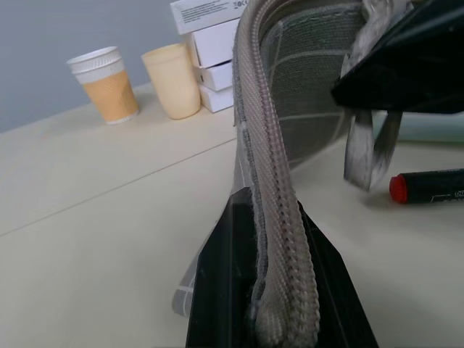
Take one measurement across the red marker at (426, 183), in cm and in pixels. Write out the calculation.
Real size ≈ 1.8 cm
Endpoints: (425, 172), (428, 202)
Size in the image = √((428 - 425)² + (202 - 172)²) = 30 px
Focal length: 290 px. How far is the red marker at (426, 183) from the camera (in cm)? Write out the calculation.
Depth = focal length × real size / size in the image = 290 × 1.8 / 30 = 17.4 cm
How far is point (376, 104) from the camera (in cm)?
10.6
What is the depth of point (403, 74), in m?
0.09
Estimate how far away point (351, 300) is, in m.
0.06
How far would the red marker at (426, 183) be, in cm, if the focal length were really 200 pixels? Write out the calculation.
Depth = focal length × real size / size in the image = 200 × 1.8 / 30 = 12.0 cm
